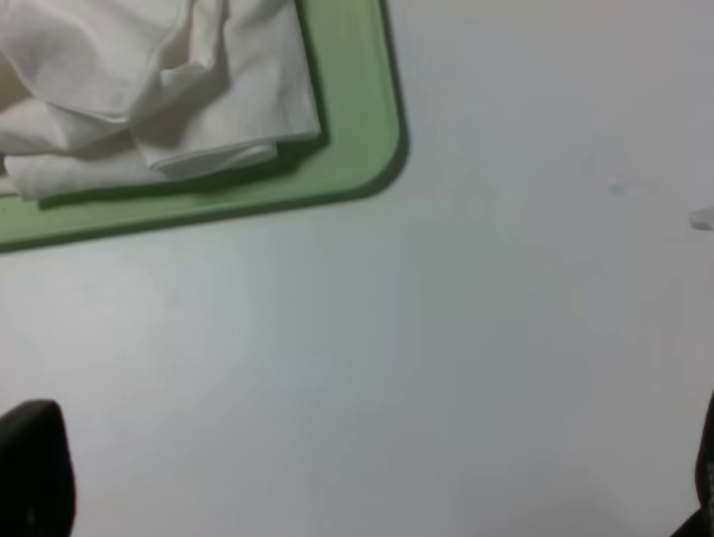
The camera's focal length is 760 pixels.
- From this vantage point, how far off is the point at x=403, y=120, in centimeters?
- Maybe 43 centimeters.
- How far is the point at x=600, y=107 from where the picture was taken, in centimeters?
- It's 43 centimeters away.
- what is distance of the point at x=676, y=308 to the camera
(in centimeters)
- 41 centimeters.
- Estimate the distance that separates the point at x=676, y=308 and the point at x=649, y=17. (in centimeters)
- Looks like 17 centimeters.
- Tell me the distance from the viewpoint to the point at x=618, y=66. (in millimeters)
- The depth is 434 millimeters.
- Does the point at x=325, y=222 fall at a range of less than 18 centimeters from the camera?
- No
